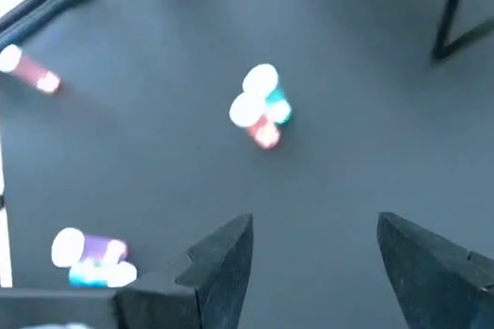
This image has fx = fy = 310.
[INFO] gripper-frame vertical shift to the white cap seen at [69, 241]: 9.0 centimetres down
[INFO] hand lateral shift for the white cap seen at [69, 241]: 19.5 centimetres to the left
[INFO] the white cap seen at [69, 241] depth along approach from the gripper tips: 12.2 centimetres
